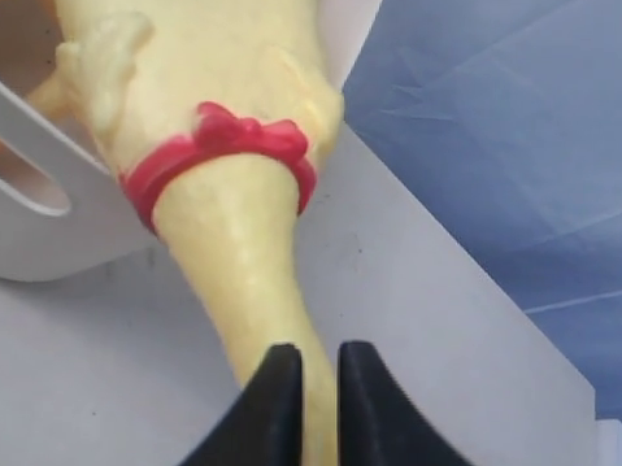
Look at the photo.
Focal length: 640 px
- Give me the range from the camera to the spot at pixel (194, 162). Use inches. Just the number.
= 6.3
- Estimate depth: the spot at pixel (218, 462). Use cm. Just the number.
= 7.8
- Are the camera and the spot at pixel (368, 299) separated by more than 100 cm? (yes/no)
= No.
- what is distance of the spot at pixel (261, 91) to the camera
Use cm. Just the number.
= 18.0
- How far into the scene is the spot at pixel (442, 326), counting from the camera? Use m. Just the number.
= 0.545
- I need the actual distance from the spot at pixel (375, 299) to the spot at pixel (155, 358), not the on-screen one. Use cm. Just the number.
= 19.7
